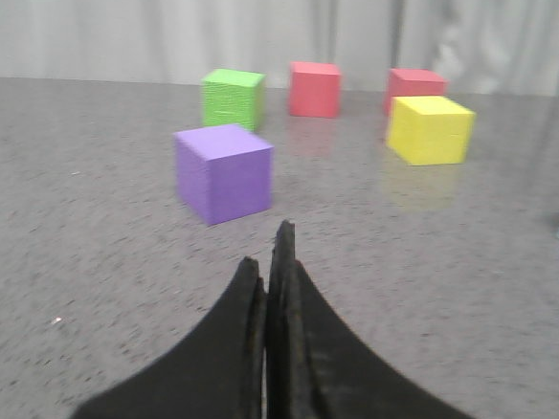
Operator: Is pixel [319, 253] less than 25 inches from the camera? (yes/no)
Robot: yes
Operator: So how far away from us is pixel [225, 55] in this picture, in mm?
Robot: 711 millimetres
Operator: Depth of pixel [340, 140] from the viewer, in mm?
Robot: 563 millimetres
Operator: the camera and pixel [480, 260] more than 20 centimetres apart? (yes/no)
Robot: yes
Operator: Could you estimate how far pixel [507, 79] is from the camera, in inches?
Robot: 31.5 inches
